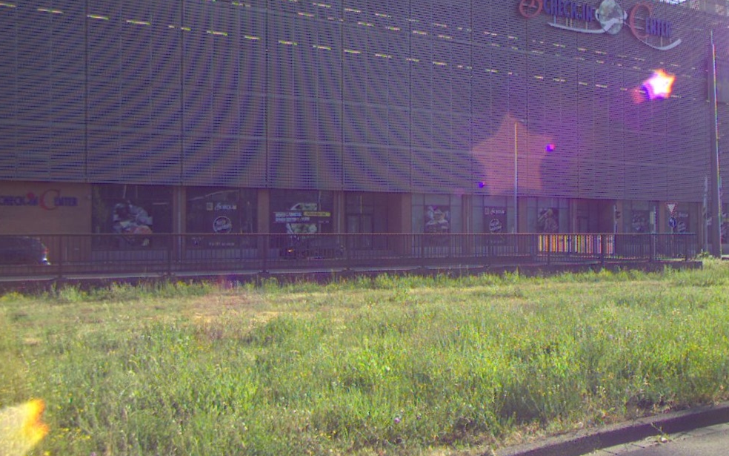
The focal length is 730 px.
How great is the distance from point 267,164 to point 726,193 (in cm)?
4669

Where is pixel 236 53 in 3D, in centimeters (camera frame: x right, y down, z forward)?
(-799, -1057, 4634)

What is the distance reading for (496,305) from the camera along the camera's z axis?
39.6 ft

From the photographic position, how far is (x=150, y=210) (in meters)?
44.6

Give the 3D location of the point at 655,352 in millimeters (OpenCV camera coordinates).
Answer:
(2774, 1143, 6825)

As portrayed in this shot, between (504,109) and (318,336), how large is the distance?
4974 cm

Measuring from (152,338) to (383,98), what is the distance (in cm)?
4342

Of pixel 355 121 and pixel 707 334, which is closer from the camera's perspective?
pixel 707 334

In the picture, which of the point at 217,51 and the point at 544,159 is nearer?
the point at 217,51

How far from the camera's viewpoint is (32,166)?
41.2 m

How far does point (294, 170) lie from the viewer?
4817 cm

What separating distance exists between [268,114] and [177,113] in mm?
5692

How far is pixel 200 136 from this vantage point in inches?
1787

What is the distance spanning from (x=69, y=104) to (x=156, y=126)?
4914mm

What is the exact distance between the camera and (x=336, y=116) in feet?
163

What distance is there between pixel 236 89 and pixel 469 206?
64.4ft

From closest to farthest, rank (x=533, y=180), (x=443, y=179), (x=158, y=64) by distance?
(x=158, y=64) → (x=443, y=179) → (x=533, y=180)

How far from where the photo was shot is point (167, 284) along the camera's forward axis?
17.4m

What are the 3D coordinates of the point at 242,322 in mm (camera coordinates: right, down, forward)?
(-1646, 1236, 10062)

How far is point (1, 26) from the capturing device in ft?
133

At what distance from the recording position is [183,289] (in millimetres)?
17048

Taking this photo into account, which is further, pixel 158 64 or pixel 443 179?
pixel 443 179

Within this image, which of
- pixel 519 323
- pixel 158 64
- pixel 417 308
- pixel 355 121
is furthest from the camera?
pixel 355 121
